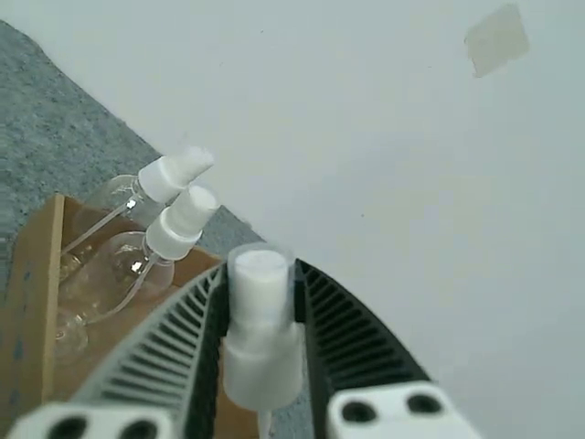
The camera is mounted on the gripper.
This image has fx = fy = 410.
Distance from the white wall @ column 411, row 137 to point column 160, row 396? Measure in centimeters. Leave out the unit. 50.2
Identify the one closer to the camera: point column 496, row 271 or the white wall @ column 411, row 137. white wall @ column 411, row 137
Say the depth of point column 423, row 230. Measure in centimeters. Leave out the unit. 61.0
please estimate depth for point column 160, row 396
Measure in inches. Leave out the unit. 3.1
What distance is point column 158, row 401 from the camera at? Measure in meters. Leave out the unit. 0.076
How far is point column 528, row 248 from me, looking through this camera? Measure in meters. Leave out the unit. 0.629
